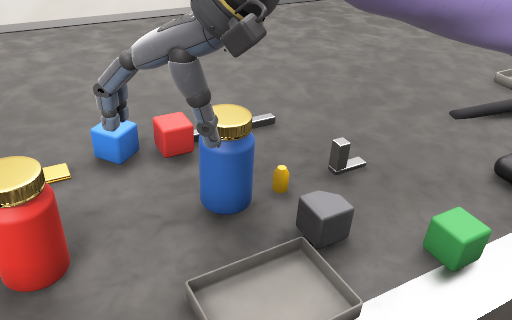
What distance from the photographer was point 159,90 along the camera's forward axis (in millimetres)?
886

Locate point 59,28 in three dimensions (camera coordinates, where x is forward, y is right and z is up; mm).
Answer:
(1151, -496, 332)

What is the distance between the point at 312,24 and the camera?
1284mm

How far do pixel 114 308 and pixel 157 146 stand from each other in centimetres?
29.9

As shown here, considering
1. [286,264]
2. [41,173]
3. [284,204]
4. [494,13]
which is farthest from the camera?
[284,204]

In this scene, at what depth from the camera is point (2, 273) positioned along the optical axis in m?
0.462

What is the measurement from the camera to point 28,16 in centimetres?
244.5

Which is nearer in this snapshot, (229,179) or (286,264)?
(286,264)

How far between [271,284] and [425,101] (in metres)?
0.577

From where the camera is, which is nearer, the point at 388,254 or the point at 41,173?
the point at 41,173

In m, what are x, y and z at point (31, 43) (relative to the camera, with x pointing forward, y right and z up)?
(1.056, -0.520, 0.270)

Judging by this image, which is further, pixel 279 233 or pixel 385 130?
pixel 385 130

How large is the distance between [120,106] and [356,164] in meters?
0.379

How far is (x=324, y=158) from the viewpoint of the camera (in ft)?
2.347

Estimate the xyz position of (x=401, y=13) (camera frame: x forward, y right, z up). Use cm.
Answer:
(31.1, 9.9, 10.0)

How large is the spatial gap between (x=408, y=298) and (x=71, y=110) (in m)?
0.625

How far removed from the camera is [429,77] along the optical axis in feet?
3.309

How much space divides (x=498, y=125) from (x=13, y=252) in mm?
801

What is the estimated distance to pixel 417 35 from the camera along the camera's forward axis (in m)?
1.250

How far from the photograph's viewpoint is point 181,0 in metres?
2.810

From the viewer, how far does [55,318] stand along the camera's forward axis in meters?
0.451

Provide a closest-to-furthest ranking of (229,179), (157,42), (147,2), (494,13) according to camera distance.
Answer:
(494,13)
(157,42)
(229,179)
(147,2)

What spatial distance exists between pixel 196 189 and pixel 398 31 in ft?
2.927
